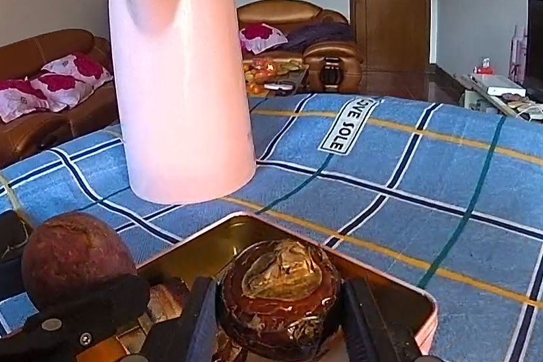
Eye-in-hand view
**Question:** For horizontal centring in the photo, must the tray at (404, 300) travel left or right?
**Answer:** Left.

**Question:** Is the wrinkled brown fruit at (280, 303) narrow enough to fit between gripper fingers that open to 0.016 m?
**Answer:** No.

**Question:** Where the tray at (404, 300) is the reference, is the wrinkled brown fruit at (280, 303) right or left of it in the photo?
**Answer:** Left.

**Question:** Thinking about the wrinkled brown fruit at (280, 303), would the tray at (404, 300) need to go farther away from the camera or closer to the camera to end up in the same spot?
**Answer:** Closer.

